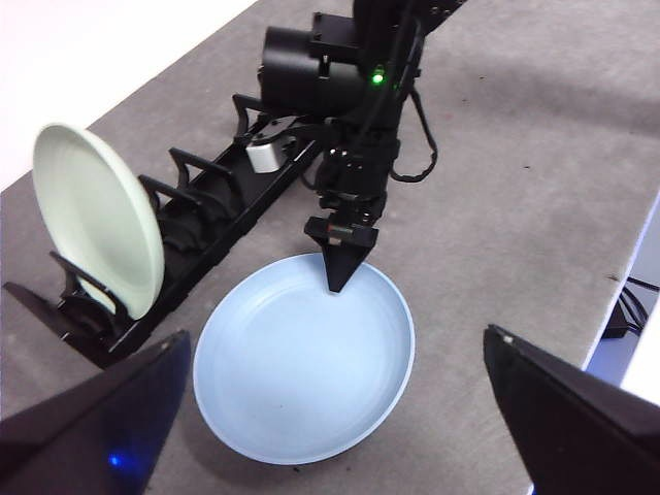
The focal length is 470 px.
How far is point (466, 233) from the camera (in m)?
0.481
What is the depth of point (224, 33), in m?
0.874
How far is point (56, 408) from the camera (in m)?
0.087
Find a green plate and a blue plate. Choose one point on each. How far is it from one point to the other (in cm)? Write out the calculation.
Green plate: pixel (98, 227), depth ≈ 48.7 cm
Blue plate: pixel (304, 361), depth ≈ 42.6 cm
Offset across the image ≈ 25.1 cm
Depth offset = 48.7 - 42.6 = 6.1 cm
Total distance = sqrt(offset across the image^2 + depth offset^2) = sqrt(25.1^2 + 6.1^2) = 25.8 cm
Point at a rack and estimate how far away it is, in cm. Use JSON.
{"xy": [196, 221], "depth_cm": 53.7}
